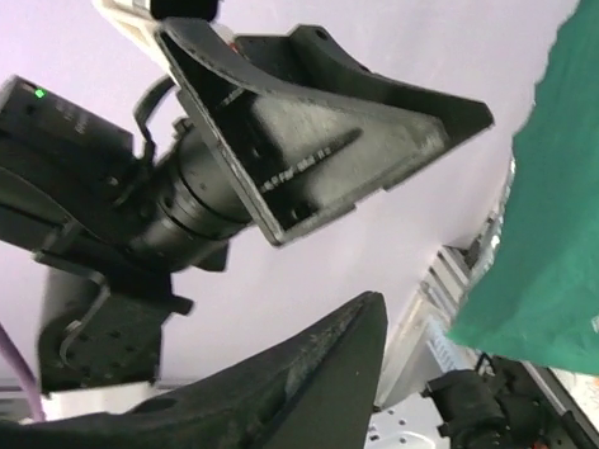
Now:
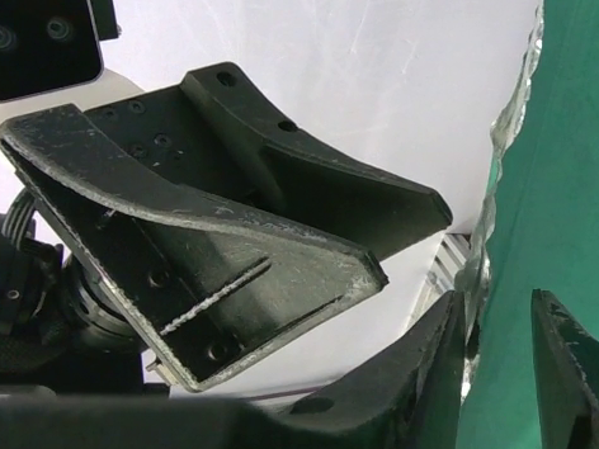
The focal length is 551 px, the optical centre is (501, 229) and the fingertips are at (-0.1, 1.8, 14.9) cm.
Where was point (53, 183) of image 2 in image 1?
[196, 66]
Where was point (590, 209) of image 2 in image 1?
out of view
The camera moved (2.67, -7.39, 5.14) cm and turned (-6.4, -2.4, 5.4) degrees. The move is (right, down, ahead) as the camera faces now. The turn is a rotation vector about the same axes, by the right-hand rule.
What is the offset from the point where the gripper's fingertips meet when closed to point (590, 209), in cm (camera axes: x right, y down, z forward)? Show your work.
Same point in image 1: out of view, so can't triangulate
Estimated depth ≈ 16.5 cm
Right of the camera = (x - centre x) * depth / focal length = (590 - 501) * 16.5 / 551 = 2.7 cm
Down from the camera = (y - centre y) * depth / focal length = (209 - 229) * 16.5 / 551 = -0.6 cm
From the fingertips = (right, down, depth) - fingertips = (2.7, -0.6, 16.5) - (-0.1, 1.8, 14.9) = (2.8, -2.4, 1.6) cm
Between the fingers? no
